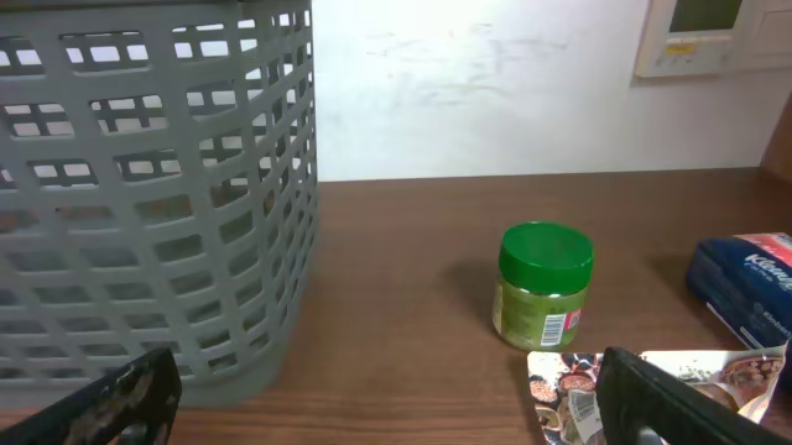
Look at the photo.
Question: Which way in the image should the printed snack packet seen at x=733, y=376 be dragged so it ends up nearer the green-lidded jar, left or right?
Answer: left

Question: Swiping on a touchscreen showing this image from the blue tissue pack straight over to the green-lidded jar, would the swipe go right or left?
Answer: left

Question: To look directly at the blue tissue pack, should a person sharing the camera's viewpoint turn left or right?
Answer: right

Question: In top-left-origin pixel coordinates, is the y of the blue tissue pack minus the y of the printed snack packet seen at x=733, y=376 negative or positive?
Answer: negative

